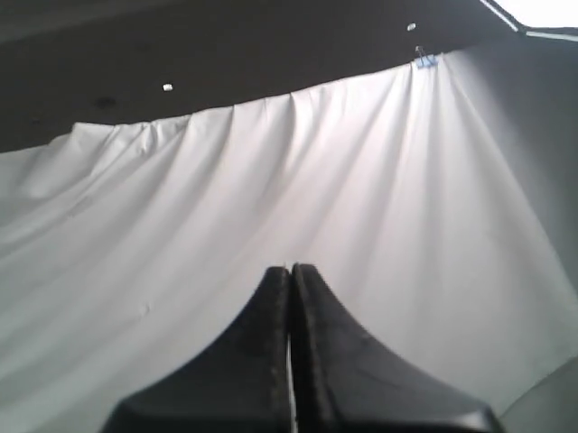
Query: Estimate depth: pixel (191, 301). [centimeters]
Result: Pixel (191, 301) sits about 80.4 cm away.
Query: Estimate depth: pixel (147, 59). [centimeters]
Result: Pixel (147, 59) sits about 200.7 cm away.
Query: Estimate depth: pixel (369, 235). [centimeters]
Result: Pixel (369, 235) sits about 93.2 cm away.
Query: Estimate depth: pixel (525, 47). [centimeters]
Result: Pixel (525, 47) sits about 93.6 cm away.
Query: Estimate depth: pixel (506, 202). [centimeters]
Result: Pixel (506, 202) sits about 93.5 cm away.
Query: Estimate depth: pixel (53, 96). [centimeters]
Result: Pixel (53, 96) sits about 198.3 cm away.
